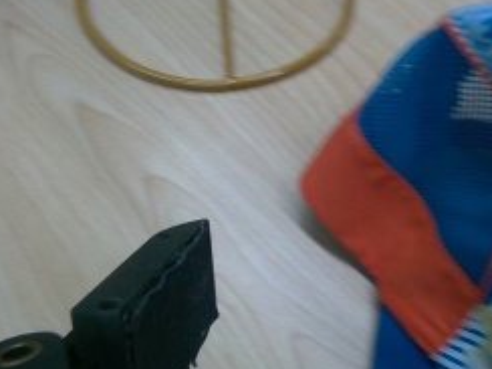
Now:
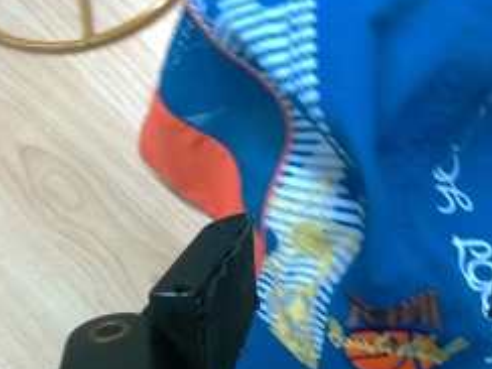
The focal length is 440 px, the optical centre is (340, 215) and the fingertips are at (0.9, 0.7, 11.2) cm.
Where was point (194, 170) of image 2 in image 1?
[365, 213]
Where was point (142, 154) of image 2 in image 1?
[303, 192]
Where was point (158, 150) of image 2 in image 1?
[329, 186]
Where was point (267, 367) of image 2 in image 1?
out of view
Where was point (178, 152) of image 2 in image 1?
[355, 189]
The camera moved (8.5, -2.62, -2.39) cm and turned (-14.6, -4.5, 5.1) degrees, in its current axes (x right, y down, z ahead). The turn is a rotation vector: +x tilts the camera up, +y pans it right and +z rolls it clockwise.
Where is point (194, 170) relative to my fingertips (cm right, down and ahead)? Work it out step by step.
Match in image 1: (365, 213)
Lens distortion: small
With the camera's turn undone = (365, 213) rotated by (14.6, 4.5, -5.1) degrees = (396, 94)
Parallax in x = 396 − 194 = 202 px
Pixels from centre = 396 − 340 = 56 px
Depth = (focal length × move right − pixels from centre × move ahead) ÷ parallax = (440 × 8.5 − 56 × (-2.39)) ÷ 202 = (3740 − (-133.84)) ÷ 202 = 3873.84 ÷ 202 = 19.2 cm
Right of the camera = (x − centre x) × depth ÷ focal length = (194 − 340) × 19.2 ÷ 440 = -6.4 cm
Down from the camera = (y − centre y) × depth ÷ focal length = (170 − 215) × 19.2 ÷ 440 = -2.0 cm
Offset = (right, down, depth) − fingertips = (-6.4, -2.0, 19.2) − (0.9, 0.7, 11.2) = (-7.3, -2.7, 8.0) cm
Between the fingers? no
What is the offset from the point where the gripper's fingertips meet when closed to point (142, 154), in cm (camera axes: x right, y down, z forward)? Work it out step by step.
Match in image 1: (303, 192)
Lens distortion: small
With the camera's turn undone = (303, 192) rotated by (14.6, 4.5, -5.1) degrees = (330, 78)
Parallax in x = 330 − 142 = 188 px
Pixels from centre = 330 − 340 = -10 px
Depth = (focal length × move right − pixels from centre × move ahead) ÷ parallax = (440 × 8.5 − (-10) × (-2.39)) ÷ 188 = (3740 − 23.9) ÷ 188 = 3716.1 ÷ 188 = 19.8 cm
Right of the camera = (x − centre x) × depth ÷ focal length = (142 − 340) × 19.8 ÷ 440 = -8.9 cm
Down from the camera = (y − centre y) × depth ÷ focal length = (154 − 215) × 19.8 ÷ 440 = -2.7 cm
Offset = (right, down, depth) − fingertips = (-8.9, -2.7, 19.8) − (0.9, 0.7, 11.2) = (-9.8, -3.4, 8.6) cm
Between the fingers? no
